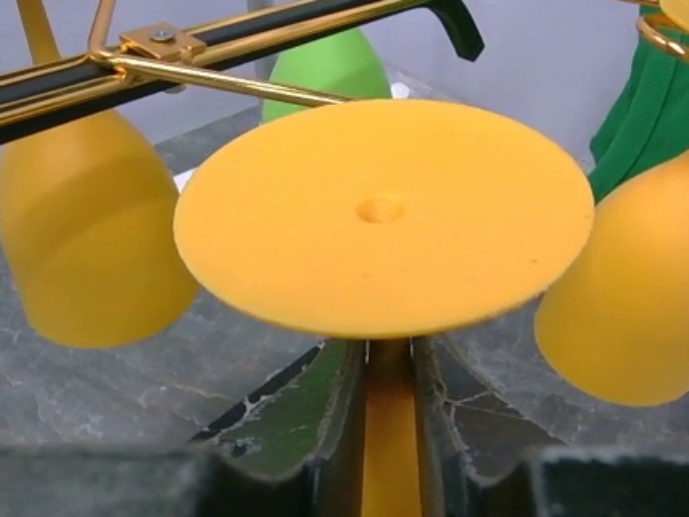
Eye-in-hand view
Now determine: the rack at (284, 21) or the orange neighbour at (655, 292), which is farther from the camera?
orange neighbour
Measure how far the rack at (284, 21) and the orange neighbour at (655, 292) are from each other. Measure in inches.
6.9
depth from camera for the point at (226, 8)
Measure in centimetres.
76.9
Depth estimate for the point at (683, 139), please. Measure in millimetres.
292
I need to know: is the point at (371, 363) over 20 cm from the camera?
no
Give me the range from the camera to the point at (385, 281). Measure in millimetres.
99
